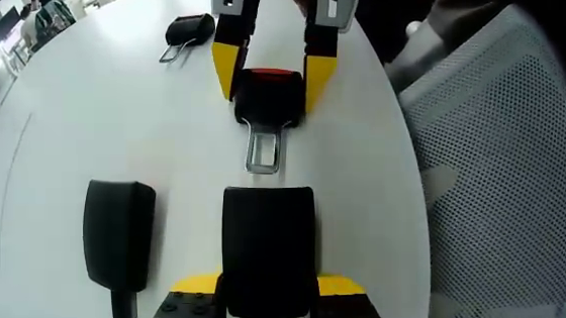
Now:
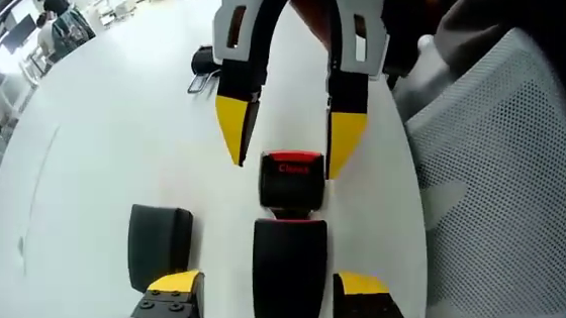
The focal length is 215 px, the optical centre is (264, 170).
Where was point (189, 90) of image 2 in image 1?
[162, 59]
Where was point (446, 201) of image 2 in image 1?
[444, 180]
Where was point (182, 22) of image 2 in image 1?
[163, 0]
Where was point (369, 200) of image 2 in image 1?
[362, 171]
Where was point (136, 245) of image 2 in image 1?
[93, 224]
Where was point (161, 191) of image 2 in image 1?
[125, 164]
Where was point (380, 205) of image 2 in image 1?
[375, 178]
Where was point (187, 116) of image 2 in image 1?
[158, 85]
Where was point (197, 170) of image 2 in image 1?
[164, 139]
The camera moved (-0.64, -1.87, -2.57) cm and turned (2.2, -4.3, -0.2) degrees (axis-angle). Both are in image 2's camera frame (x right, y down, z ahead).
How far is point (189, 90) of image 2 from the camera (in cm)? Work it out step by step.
In image 1: (162, 59)
Lens distortion: too large to triangulate
Depth by eye ≈ 22.8 cm
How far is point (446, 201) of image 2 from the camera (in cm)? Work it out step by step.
In image 1: (444, 180)
Lens distortion: too large to triangulate
Depth by eye ≈ 15.1 cm
